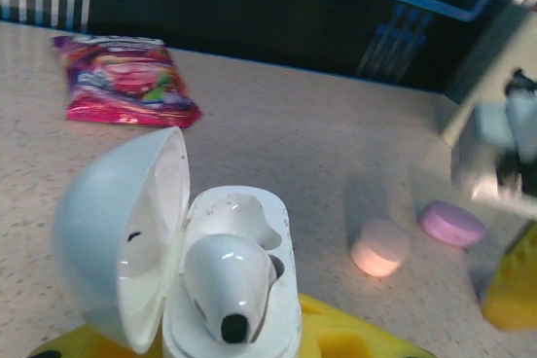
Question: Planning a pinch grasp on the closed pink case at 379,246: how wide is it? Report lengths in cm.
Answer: Something like 3.8 cm.

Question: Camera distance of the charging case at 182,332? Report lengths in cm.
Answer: Depth: 5.1 cm.

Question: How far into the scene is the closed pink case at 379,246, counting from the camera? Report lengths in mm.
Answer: It's 296 mm away.

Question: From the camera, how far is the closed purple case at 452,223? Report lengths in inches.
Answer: The closed purple case at 452,223 sits about 14.2 in away.

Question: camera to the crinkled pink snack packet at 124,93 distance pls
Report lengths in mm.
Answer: It's roughly 359 mm from the lens.

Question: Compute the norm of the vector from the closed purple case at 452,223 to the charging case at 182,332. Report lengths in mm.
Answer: Straight line: 383 mm.

